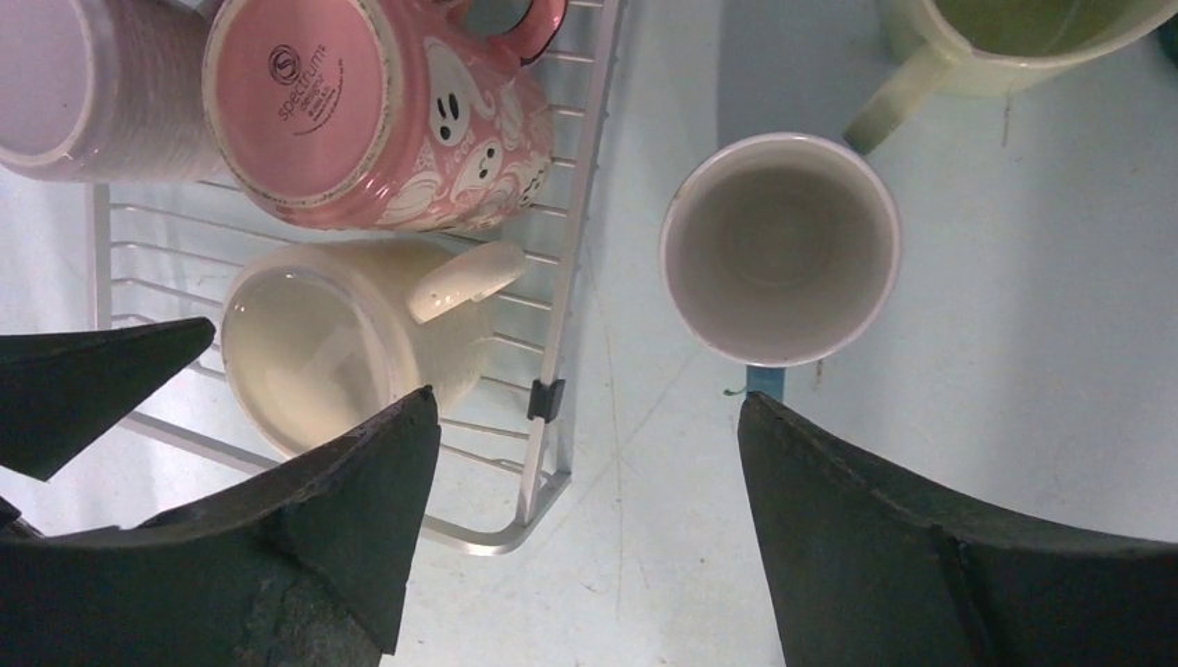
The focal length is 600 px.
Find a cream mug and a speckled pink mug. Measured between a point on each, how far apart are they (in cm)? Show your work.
Cream mug: pixel (357, 318), depth: about 23.3 cm
Speckled pink mug: pixel (378, 111), depth: about 17.9 cm
Gap in the image plane: about 6.7 cm
Depth gap = 23.3 - 17.9 = 5.4 cm
Straight-line distance = sqrt(gap in the image plane^2 + depth gap^2) = sqrt(6.7^2 + 5.4^2) = 8.6 cm
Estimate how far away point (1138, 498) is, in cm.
28.3
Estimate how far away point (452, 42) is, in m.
0.20
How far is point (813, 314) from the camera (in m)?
0.24
